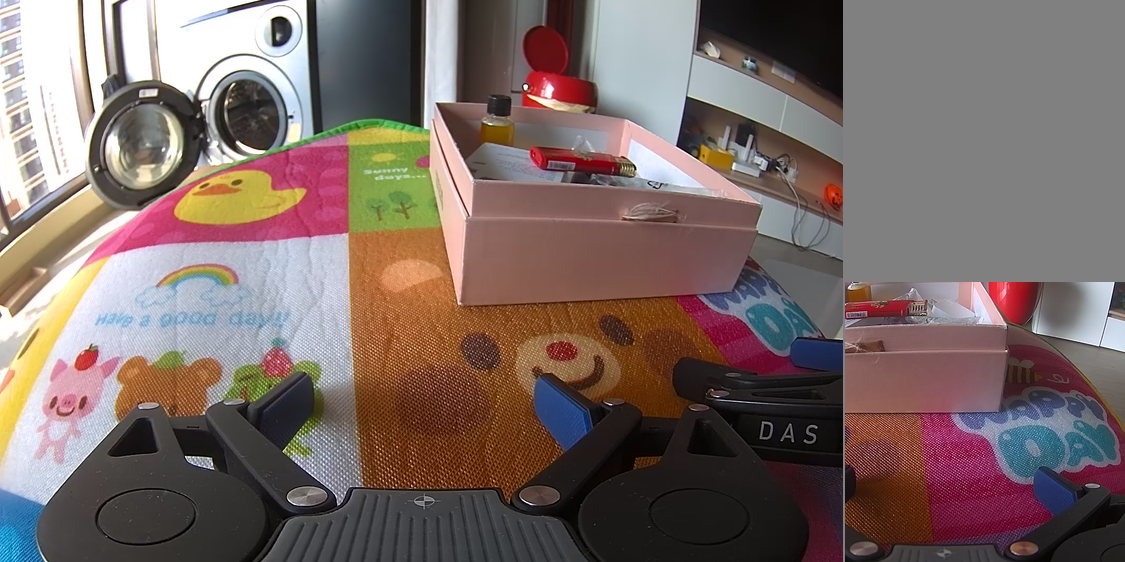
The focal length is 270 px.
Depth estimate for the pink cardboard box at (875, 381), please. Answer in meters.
~0.170 meters
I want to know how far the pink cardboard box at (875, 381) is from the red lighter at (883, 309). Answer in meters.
~0.088 meters
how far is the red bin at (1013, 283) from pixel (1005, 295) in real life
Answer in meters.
~0.076 meters
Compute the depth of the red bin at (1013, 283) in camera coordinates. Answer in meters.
~1.037 meters
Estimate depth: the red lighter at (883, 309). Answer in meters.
~0.215 meters
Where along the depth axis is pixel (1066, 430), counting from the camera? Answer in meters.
~0.196 meters
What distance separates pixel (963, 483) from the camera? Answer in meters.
~0.155 meters
